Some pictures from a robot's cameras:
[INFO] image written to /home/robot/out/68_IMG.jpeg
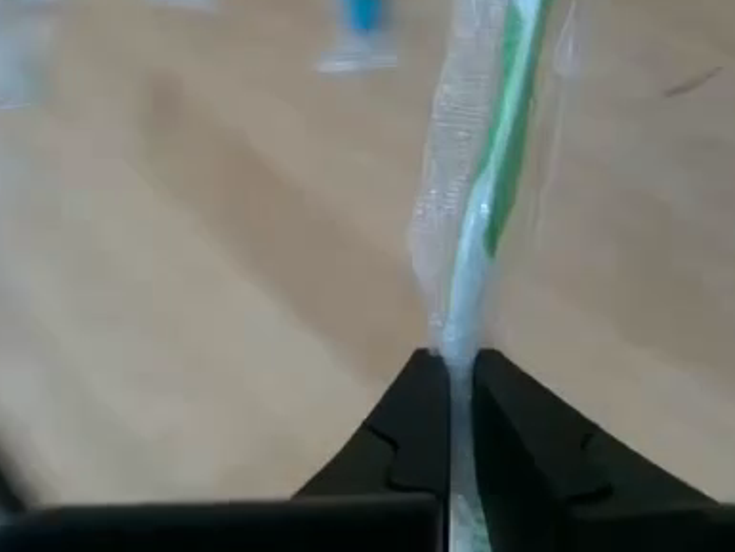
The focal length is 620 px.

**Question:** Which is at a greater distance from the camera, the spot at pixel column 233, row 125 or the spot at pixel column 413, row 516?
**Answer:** The spot at pixel column 233, row 125

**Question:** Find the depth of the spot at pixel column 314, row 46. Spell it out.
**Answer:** Seven inches

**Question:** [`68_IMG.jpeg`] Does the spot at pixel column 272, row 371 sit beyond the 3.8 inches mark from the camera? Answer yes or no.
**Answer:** Yes

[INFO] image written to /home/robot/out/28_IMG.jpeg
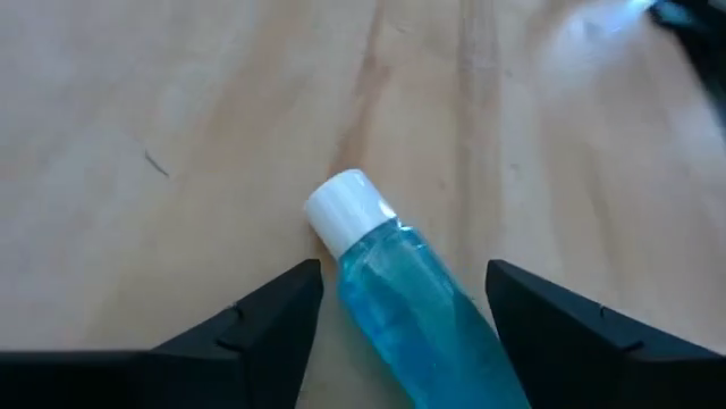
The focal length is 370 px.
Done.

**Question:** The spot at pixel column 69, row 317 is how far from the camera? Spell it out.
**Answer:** Three inches

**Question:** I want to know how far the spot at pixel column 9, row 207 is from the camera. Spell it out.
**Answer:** Three inches

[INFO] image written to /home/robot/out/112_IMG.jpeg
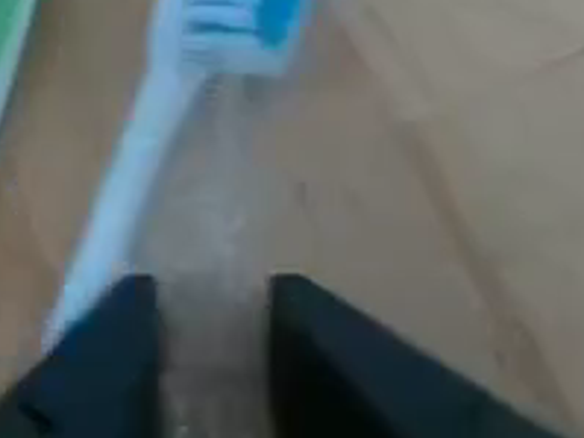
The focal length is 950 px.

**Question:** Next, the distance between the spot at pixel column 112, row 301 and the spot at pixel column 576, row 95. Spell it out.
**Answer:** Two inches

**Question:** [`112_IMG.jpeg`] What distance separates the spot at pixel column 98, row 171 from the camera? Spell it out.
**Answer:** Four inches

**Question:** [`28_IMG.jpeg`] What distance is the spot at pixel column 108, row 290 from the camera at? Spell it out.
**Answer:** Three inches

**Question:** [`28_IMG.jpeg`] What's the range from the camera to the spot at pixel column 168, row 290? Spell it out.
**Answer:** Three inches

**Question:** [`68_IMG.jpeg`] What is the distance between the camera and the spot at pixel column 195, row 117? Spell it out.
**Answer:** Nine inches

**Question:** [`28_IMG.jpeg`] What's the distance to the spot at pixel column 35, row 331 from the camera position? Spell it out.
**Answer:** Three inches

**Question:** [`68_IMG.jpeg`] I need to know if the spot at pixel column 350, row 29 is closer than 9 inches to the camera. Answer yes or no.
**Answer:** Yes

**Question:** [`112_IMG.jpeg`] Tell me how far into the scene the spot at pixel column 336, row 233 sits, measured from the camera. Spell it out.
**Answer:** Four inches

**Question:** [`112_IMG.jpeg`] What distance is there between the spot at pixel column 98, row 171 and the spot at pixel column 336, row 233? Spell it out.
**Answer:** One inch

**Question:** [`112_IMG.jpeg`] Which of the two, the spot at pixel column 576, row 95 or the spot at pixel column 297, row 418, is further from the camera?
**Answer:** The spot at pixel column 576, row 95

